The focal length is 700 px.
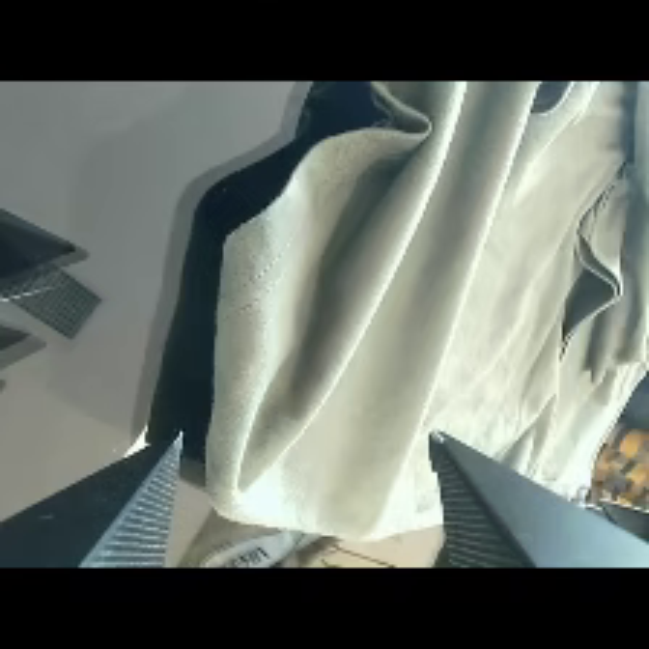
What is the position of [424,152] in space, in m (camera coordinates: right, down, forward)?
(0.036, -0.055, 0.208)

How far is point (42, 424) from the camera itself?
0.17 m

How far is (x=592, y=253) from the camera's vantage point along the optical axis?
38.1 cm

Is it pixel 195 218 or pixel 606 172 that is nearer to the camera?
pixel 195 218

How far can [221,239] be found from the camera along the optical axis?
0.640 feet

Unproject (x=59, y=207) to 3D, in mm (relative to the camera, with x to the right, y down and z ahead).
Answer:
(-54, -29, 155)

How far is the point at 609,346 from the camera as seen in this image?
45.2 centimetres

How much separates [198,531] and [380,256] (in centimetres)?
11.0

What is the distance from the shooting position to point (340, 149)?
7.65 inches

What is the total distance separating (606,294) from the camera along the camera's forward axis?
0.40m

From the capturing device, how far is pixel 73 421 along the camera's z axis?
0.572 feet

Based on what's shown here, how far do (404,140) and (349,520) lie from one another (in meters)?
0.15

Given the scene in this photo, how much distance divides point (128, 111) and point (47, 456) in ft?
0.28

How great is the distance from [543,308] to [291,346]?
0.21 m

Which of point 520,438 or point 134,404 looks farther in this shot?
point 520,438

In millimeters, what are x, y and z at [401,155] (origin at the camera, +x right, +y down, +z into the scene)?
(29, -54, 208)

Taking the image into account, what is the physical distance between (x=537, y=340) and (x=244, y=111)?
25.8 centimetres

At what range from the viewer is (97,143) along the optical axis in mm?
156

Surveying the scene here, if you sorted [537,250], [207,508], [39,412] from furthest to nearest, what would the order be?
[537,250]
[207,508]
[39,412]

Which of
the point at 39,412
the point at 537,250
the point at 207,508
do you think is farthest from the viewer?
the point at 537,250

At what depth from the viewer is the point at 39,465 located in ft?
0.56

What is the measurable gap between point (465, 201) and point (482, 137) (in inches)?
0.91

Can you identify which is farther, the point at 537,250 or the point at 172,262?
the point at 537,250
